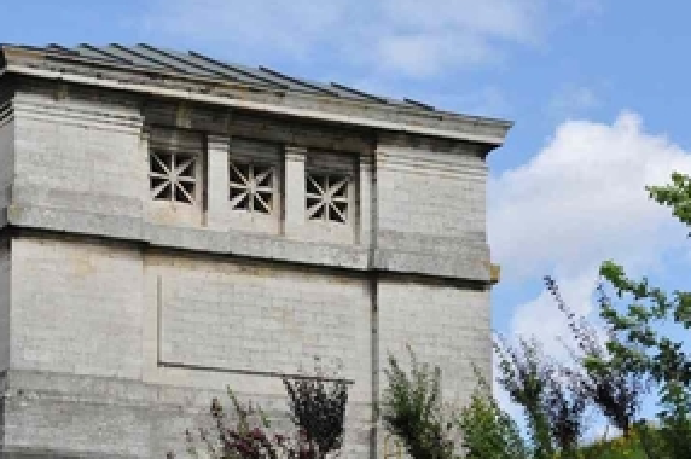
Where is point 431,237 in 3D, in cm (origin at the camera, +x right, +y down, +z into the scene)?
(139, 14, 3541)

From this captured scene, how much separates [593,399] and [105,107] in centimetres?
1022

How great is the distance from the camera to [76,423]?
103ft

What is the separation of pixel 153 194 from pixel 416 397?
5696 mm

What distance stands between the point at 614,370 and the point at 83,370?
959cm

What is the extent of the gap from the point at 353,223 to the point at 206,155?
110 inches

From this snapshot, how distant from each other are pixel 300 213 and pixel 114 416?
194 inches

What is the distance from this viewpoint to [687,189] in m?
23.6

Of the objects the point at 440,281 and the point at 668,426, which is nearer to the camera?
the point at 668,426

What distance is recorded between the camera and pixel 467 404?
3460cm

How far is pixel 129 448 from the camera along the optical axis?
31766mm

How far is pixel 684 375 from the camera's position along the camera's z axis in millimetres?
22595

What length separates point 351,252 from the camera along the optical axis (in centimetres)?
3467

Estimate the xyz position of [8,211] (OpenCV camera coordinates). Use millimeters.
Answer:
(-4955, -270, 31823)

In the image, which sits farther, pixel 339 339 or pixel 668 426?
pixel 339 339

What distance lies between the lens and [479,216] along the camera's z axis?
36.0 meters

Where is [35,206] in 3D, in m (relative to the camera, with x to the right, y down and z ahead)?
(-4.57, -0.34, 31.90)

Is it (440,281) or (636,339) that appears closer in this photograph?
(636,339)

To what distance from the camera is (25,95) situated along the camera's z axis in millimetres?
32343

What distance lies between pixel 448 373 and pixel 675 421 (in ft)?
42.1

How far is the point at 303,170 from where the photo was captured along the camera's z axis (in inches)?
1368
